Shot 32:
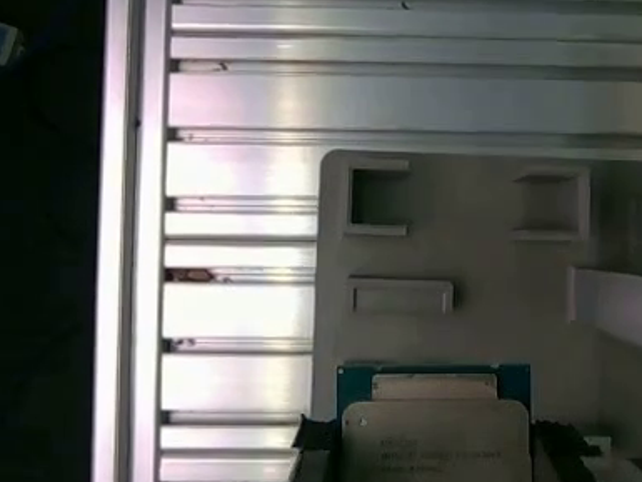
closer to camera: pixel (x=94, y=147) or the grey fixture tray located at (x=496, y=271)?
Closer: the grey fixture tray located at (x=496, y=271)
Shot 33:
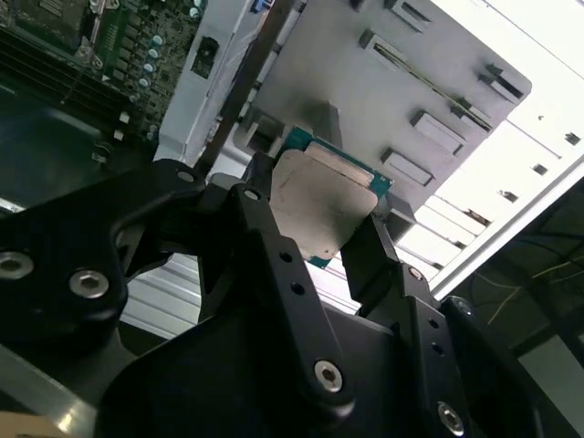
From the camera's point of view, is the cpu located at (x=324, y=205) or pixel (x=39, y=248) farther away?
The cpu located at (x=324, y=205) sits farther back.
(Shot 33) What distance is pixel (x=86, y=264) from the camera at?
Around 6.6 centimetres.
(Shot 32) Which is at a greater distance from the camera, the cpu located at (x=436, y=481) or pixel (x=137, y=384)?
Pixel (x=137, y=384) lies farther out.
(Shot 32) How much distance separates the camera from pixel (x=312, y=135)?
38.0 centimetres or so.
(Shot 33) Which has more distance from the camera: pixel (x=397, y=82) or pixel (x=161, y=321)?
Pixel (x=161, y=321) sits farther back.
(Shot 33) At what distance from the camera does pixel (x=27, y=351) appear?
Around 5.5 centimetres.
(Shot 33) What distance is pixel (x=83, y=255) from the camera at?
It's roughly 6.7 centimetres from the lens.
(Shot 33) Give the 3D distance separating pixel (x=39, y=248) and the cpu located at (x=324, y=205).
Close to 10.2 centimetres.
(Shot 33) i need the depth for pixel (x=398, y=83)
Estimated at 33.9 centimetres.
